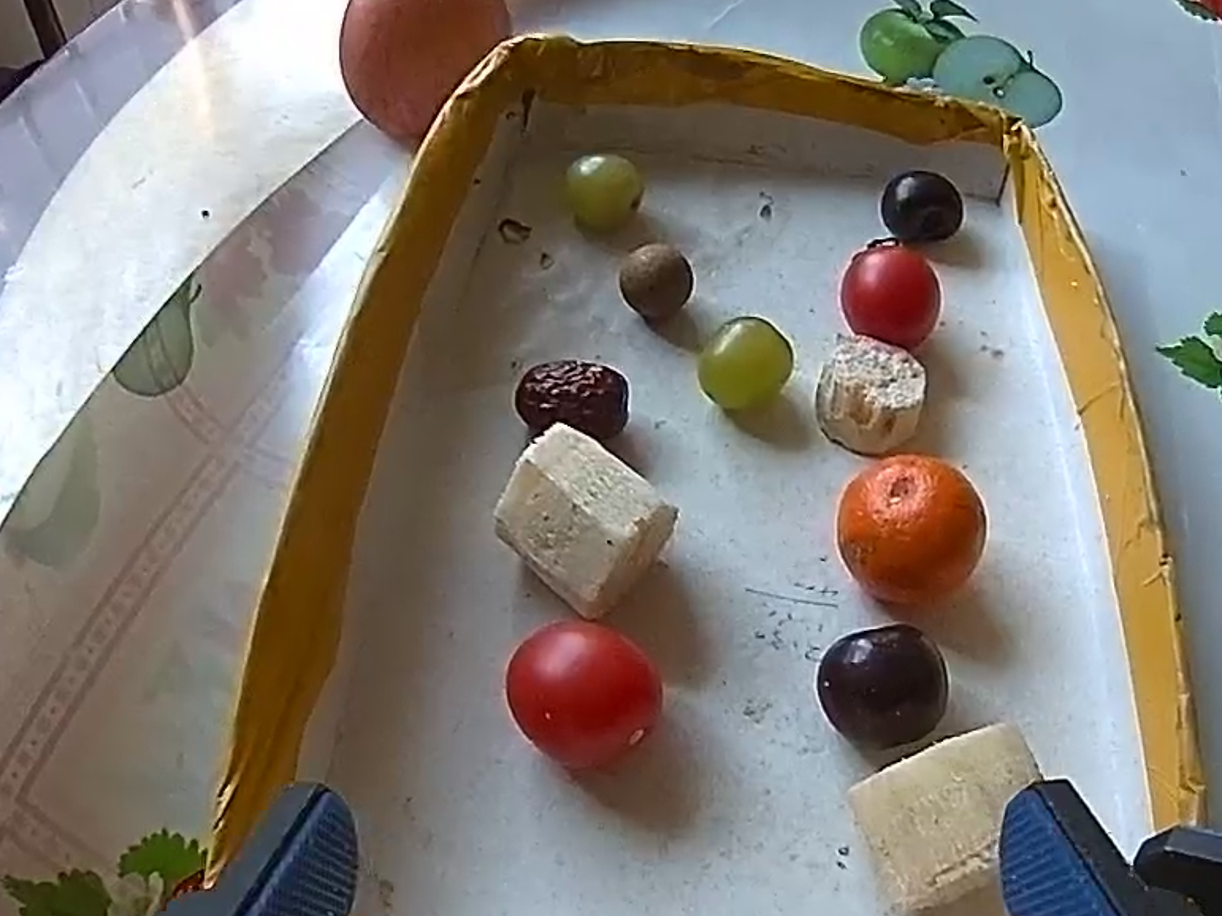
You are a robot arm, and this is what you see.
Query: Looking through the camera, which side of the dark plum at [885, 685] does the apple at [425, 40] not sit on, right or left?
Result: right
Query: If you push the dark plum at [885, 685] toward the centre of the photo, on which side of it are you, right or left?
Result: right
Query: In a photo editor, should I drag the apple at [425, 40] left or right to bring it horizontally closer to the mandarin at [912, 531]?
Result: right
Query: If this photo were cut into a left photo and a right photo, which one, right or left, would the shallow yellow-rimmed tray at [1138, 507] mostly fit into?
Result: right
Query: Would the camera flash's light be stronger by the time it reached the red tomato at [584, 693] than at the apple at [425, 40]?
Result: yes
